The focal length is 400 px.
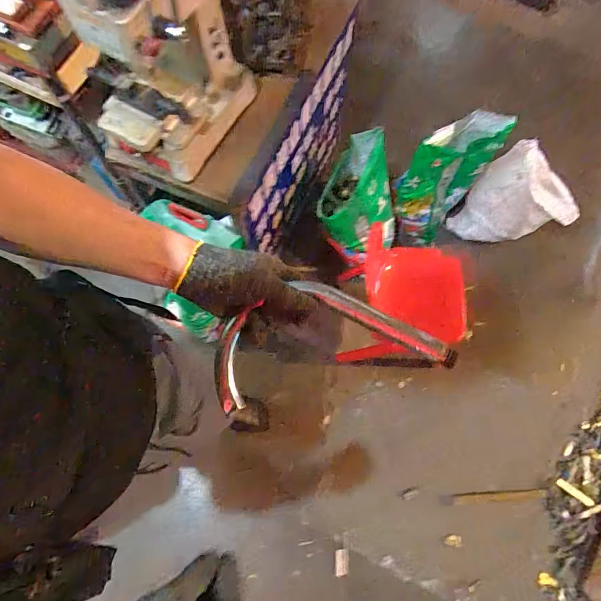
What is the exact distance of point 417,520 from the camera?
1.201 metres

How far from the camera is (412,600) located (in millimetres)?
1160

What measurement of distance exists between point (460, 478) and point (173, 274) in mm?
1171

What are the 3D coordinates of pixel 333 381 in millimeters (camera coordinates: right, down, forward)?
(108, 263, 1313)

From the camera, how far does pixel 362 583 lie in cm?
116.5

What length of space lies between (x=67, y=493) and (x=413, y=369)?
110.4cm

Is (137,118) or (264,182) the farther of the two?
(264,182)

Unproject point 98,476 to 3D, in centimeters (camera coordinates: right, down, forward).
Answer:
(-21.1, 18.4, 42.2)

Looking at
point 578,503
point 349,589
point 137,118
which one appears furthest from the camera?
point 578,503

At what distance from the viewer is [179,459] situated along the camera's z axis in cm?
123.5

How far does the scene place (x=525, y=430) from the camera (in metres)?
1.334

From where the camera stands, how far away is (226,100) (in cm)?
82.9

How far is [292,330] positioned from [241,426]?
33.6 cm

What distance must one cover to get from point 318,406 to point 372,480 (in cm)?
27.0

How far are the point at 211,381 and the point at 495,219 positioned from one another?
1162 millimetres

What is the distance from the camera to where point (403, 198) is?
4.471ft

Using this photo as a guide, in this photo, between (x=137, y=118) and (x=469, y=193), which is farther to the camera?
(x=469, y=193)

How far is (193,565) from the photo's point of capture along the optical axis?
40.7cm

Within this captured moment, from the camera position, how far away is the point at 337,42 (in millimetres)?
1001

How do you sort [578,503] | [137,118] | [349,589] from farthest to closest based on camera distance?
[578,503] → [349,589] → [137,118]

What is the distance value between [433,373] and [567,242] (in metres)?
0.906

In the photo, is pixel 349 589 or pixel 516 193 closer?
pixel 349 589

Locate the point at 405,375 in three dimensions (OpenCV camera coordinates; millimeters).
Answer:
(346, 247, 1332)
